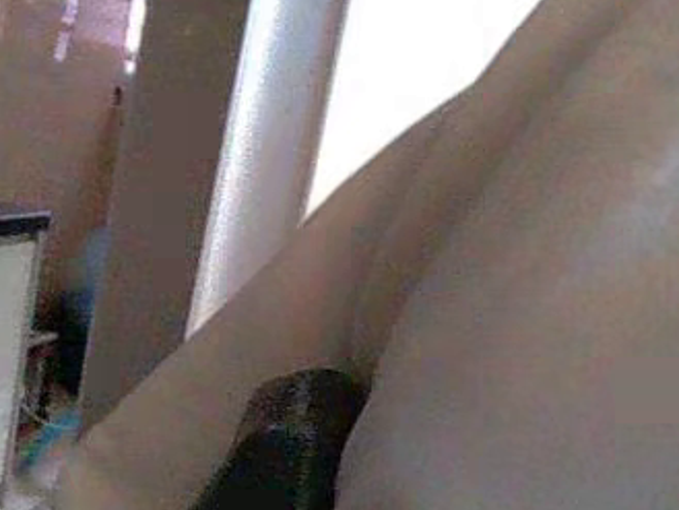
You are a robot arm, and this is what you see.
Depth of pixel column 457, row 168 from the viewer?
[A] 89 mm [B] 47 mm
[A] 89 mm
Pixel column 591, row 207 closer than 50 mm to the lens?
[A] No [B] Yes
[A] No
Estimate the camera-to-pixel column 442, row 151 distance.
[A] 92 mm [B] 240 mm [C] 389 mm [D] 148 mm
[A] 92 mm
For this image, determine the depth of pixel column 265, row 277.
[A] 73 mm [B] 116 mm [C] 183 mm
[B] 116 mm
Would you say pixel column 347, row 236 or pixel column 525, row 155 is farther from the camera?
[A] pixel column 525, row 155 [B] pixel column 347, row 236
[B] pixel column 347, row 236
